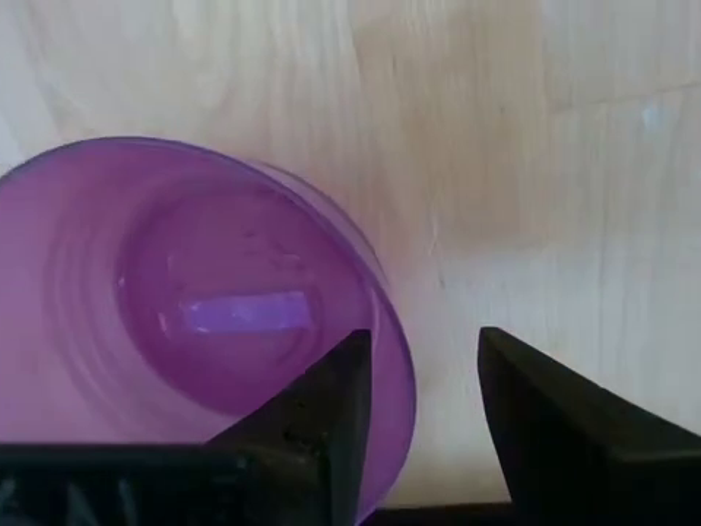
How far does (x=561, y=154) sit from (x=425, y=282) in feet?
0.172

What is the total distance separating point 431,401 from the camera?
15.7 cm

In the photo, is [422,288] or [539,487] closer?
[539,487]

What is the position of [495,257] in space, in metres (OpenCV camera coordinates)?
(0.043, -0.001, 0.137)

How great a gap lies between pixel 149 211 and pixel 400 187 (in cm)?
7.5

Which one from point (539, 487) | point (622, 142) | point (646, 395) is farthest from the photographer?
point (646, 395)

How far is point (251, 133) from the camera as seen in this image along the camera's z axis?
136 millimetres

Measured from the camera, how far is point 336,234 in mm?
137

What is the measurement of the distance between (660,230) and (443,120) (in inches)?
2.68

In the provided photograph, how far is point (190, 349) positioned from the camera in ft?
0.526

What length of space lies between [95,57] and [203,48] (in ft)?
0.107

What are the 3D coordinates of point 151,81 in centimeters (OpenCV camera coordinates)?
(-5.6, -5.2, 13.7)

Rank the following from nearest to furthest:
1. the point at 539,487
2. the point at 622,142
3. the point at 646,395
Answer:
the point at 539,487, the point at 622,142, the point at 646,395

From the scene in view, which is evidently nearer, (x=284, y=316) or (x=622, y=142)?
(x=622, y=142)

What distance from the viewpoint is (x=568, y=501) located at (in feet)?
0.209

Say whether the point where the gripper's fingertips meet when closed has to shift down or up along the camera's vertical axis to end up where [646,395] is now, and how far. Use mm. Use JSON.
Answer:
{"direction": "down", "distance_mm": 23}

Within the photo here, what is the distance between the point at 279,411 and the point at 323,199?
0.081 m

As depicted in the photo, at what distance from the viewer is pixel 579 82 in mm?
117

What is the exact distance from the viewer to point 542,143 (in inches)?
4.88

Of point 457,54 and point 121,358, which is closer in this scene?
point 457,54

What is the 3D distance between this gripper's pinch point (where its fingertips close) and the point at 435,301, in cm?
3.9

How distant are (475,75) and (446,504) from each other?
0.484 feet

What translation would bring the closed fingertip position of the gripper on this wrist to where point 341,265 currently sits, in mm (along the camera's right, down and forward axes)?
(-19, -19, 35)

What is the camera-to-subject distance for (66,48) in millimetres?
137

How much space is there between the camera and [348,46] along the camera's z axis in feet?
0.408

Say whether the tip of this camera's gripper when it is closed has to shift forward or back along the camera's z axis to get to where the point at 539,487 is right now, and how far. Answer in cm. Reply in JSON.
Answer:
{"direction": "back", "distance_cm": 3.6}

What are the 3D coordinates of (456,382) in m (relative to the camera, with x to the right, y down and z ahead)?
(0.035, 0.039, 0.153)
